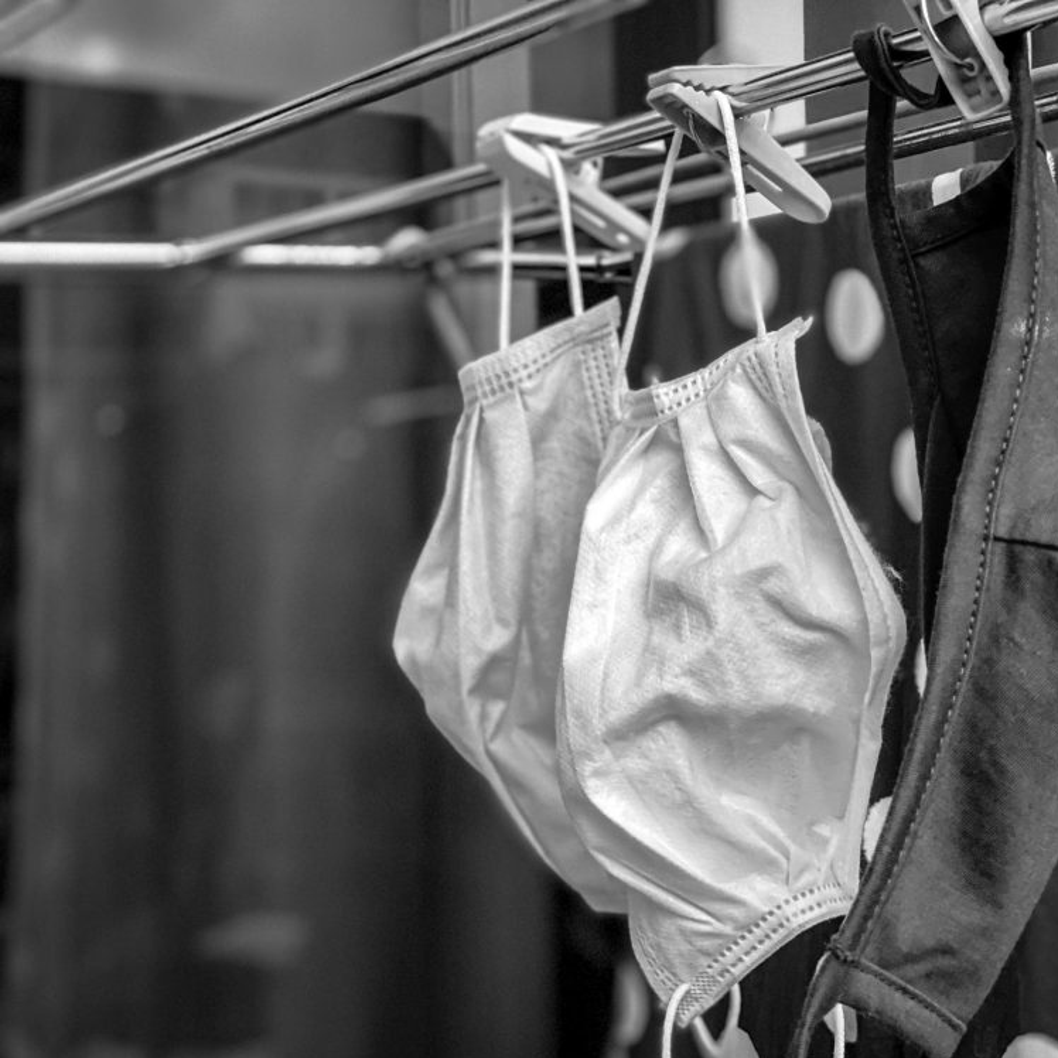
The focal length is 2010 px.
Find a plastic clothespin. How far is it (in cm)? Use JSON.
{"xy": [751, 135], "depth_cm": 57.7}
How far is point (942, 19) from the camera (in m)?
0.496
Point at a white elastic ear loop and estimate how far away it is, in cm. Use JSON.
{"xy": [739, 202], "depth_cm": 55.0}
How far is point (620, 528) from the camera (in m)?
0.570
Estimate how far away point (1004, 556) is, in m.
0.468
